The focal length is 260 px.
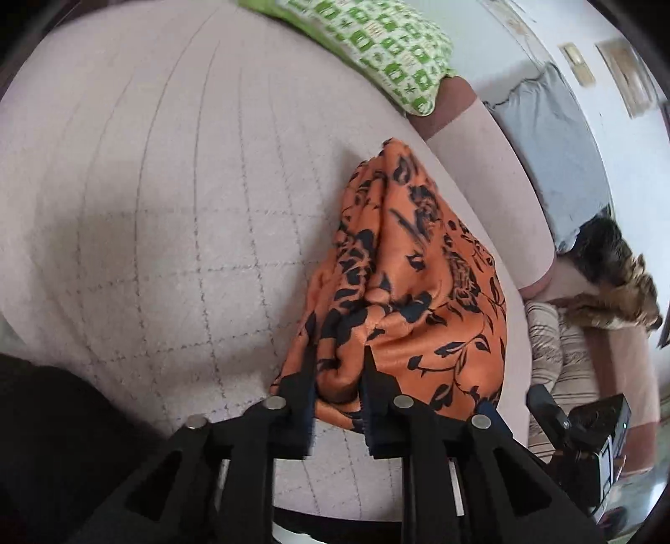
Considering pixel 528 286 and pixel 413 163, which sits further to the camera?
pixel 528 286

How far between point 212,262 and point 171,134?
105 millimetres

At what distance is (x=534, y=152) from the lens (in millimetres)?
546

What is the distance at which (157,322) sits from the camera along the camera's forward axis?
0.103 meters

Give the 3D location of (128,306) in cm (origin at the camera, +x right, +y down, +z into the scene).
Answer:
(-9.9, 1.0, 9.5)

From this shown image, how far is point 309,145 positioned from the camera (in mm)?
221

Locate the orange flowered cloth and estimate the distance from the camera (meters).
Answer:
[415, 301], 0.176 meters

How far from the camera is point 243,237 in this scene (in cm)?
14.9

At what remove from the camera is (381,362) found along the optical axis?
0.157m

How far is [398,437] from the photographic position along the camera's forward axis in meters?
0.068

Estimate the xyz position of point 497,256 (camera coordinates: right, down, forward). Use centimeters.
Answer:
(47.6, -8.6, 64.0)

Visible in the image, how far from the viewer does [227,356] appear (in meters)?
0.122

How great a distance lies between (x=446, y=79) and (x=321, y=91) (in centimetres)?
48.7

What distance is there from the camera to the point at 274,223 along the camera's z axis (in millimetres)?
167

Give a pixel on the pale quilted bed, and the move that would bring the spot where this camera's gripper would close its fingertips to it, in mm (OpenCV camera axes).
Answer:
(168,209), offset (-95, -79, -10)

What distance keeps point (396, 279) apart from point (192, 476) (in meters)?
0.157

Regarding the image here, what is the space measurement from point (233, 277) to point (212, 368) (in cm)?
5.2

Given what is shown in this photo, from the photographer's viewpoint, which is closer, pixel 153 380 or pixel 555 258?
pixel 153 380

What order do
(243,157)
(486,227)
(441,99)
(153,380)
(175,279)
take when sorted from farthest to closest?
(486,227) → (441,99) → (243,157) → (175,279) → (153,380)
